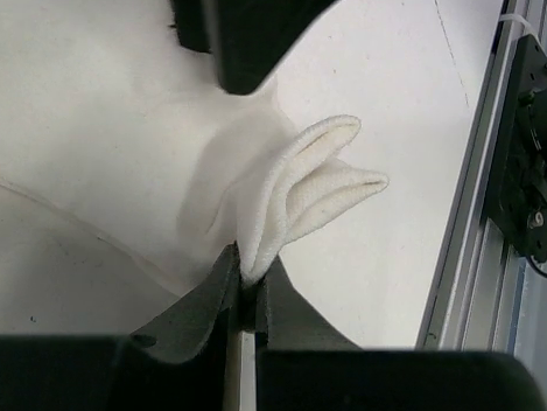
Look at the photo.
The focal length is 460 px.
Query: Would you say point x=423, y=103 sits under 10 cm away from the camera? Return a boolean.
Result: false
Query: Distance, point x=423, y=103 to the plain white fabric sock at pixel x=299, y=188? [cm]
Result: 17.0
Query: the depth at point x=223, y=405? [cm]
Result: 6.3
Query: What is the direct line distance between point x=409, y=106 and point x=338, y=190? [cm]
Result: 13.9
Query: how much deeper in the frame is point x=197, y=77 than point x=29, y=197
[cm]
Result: 4.5
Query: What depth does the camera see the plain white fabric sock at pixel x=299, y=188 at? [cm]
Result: 14.4
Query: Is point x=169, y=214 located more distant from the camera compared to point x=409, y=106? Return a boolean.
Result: false
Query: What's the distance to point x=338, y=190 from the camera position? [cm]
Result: 15.4
